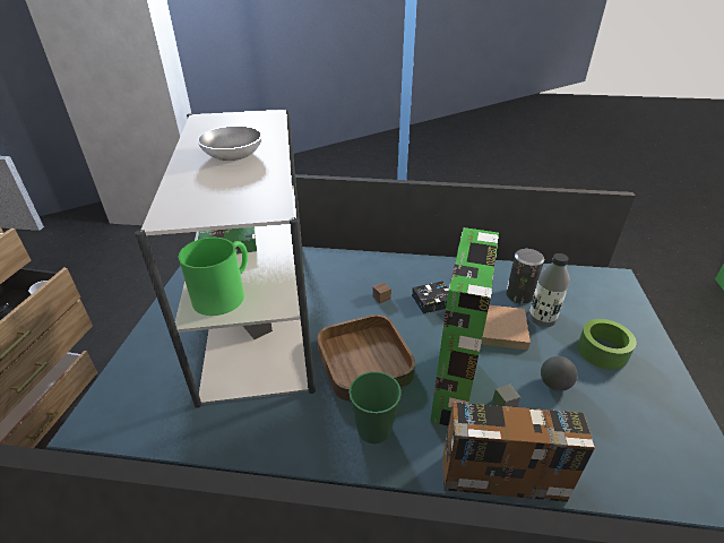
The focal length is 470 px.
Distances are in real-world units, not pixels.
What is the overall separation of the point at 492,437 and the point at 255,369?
19.74 inches

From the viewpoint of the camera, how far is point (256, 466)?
0.80 m

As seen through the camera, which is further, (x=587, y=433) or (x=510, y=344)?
(x=510, y=344)

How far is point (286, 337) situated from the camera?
3.401 feet

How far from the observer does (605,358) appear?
955 millimetres

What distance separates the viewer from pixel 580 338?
1.00 m

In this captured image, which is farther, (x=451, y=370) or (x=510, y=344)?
(x=510, y=344)

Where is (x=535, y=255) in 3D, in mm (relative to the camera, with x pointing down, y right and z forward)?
(-38, 402, 1087)

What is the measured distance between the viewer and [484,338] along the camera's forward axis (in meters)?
1.01

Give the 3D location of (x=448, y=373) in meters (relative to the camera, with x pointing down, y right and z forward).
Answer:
(0.170, 0.144, 0.781)

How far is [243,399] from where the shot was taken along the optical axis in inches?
35.86

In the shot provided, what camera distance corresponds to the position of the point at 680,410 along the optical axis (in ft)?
2.92

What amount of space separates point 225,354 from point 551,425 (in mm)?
647

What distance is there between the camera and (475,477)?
73.4 cm

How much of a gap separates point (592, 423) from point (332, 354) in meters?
0.52

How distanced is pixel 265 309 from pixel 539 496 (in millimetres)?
542

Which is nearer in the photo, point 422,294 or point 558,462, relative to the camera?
point 558,462
